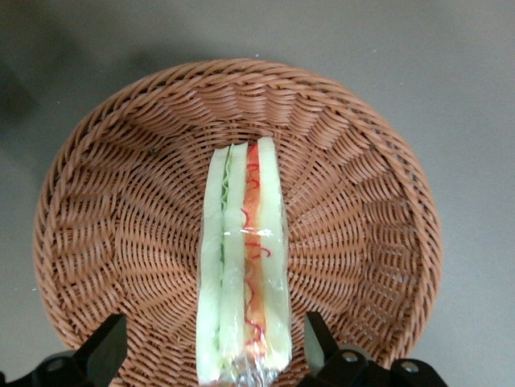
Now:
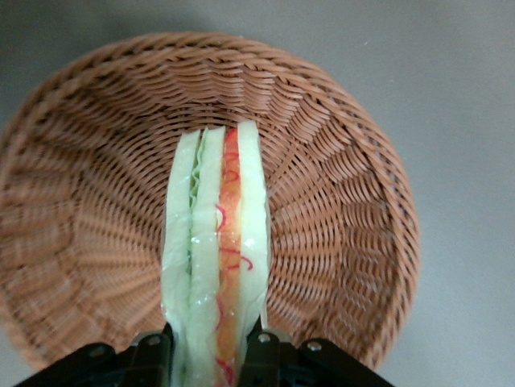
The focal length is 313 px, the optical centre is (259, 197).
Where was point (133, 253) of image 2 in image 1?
[170, 265]
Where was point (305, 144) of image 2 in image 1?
[324, 150]
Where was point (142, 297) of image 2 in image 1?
[181, 303]
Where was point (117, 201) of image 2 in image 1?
[154, 217]
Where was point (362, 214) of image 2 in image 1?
[383, 212]
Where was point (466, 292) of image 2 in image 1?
[487, 276]
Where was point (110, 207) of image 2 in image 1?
[148, 223]
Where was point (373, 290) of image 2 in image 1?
[399, 281]
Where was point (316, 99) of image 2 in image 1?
[335, 111]
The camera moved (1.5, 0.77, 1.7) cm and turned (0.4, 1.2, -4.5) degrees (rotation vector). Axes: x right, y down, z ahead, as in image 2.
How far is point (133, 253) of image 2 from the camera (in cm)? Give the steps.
In image 1: (170, 265)
Lens distortion: small
Without the rotation = (170, 265) rotated by (-0.4, -1.2, 4.5) degrees = (158, 260)
Shift in x = 158 - 133 = 25 px
Pixels from centre = 158 - 259 = -101 px
Depth = (focal length × move right - pixels from centre × move ahead) / shift = (313 × 1.5 - (-101) × 1.7) / 25 = (469.5 - (-171.7)) / 25 = 641.2 / 25 = 25.6 cm
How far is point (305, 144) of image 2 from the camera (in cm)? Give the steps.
In image 1: (324, 150)
Lens distortion: small
Without the rotation = (324, 150) rotated by (-0.4, -1.2, 4.5) degrees = (321, 157)
Shift in x = 321 - 305 = 16 px
Pixels from centre = 321 - 259 = 62 px
Depth = (focal length × move right - pixels from centre × move ahead) / shift = (313 × 1.5 - 62 × 1.7) / 16 = (469.5 - 105.4) / 16 = 364.1 / 16 = 22.8 cm
